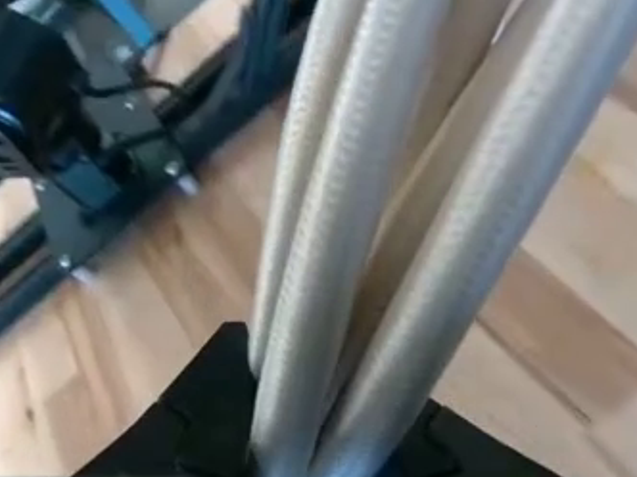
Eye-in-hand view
Q1. If you measured straight from the spot at (607, 150) to the spot at (196, 453) with a ruler, what would you get? Measure in millimeters. A rough figure will do. Tell me briefly.
A1. That's roughly 320 millimetres.

Q2. Camera distance of the spot at (607, 150)? Measure in millimeters. A rough figure will do. Tell me briefly.
A2. The depth is 333 millimetres.

Q3. Guess how far the spot at (227, 123) is from the lens. Measure in millimeters. A rough figure will do. Tell me briefly.
A3. Close to 469 millimetres.

Q4. If I drew a straight line from the spot at (426, 299) to the spot at (48, 313), how long would it be? Measure in millimeters. A rough figure will do. Tell me briefly.
A4. I get 463 millimetres.

Q5. Work out how far the spot at (227, 123) is from the spot at (18, 341). Measure in millimeters. A rough figure will do. Tell me briefly.
A5. Somewhere around 238 millimetres.

Q6. Work out how far the spot at (426, 299) is from the camera's viewpoint. Measure in millimeters. A rough figure will do. Tell me briefly.
A6. The camera is 62 millimetres from the spot at (426, 299).

Q7. The spot at (18, 341) — depth? Measure in millimeters. A rough figure will do. Tell me briefly.
A7. 463 millimetres, roughly.

